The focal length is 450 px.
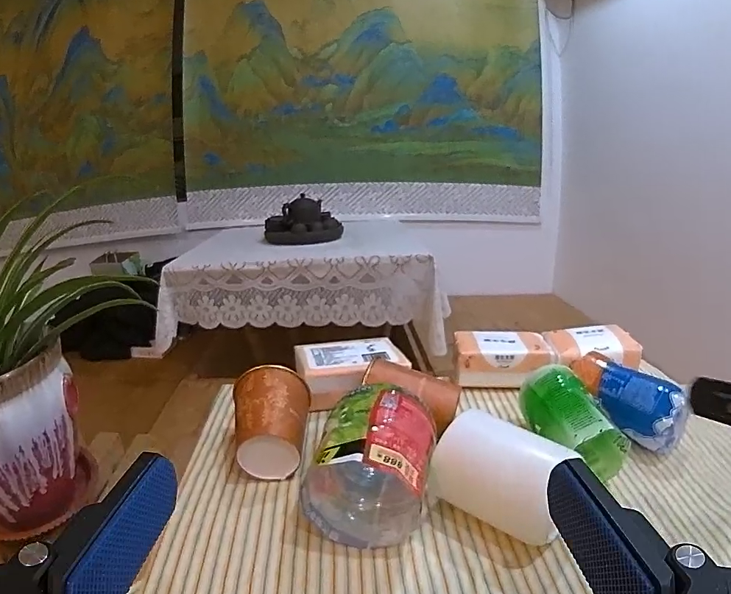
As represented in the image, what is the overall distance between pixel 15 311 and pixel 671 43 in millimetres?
1568

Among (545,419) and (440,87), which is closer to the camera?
(545,419)

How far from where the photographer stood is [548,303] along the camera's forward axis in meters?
1.838

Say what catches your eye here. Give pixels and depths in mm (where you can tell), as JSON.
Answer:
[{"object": "potted plant", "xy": [1, 433], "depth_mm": 233}, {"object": "white cup", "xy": [490, 473], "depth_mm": 275}, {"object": "lace-covered table", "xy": [302, 285]}]

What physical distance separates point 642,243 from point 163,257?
1.816 m

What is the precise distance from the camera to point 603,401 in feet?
1.302

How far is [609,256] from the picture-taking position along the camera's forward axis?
1.485 m

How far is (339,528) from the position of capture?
0.913ft

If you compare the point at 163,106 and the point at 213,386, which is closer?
the point at 213,386

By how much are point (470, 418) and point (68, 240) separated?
1.999m

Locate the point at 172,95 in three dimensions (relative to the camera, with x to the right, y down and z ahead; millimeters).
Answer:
(-770, -822, 1579)

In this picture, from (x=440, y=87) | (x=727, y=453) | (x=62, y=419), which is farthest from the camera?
(x=440, y=87)

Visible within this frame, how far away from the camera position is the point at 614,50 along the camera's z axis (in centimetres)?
126.0

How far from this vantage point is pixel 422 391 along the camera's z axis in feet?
1.288

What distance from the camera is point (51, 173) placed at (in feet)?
5.261

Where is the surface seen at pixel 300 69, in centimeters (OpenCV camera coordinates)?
(-25.2, -90.0, 161.7)

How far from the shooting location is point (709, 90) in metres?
0.855

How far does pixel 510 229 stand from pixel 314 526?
1.769 meters
